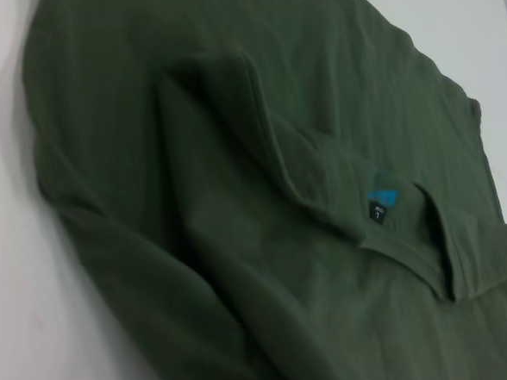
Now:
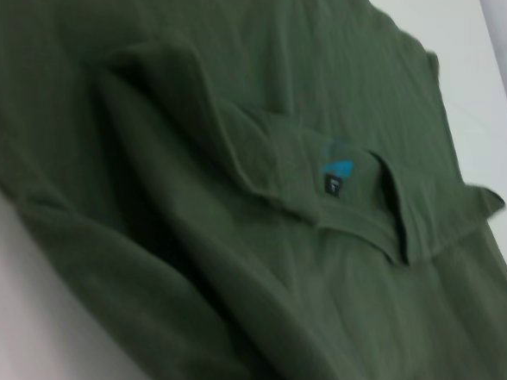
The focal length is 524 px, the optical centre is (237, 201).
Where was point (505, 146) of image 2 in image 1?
out of view
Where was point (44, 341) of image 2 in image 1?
out of view
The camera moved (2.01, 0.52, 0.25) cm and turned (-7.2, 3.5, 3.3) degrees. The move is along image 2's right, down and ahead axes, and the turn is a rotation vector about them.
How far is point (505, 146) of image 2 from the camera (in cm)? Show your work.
Same point in image 1: out of view, so can't triangulate
Depth ≈ 75.8 cm
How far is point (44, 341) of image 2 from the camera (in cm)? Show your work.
Same point in image 1: out of view, so can't triangulate
Depth ≈ 19.0 cm
